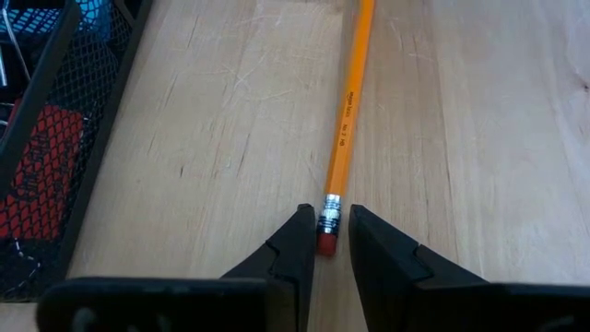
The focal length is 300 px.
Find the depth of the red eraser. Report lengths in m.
I'd say 0.094 metres.

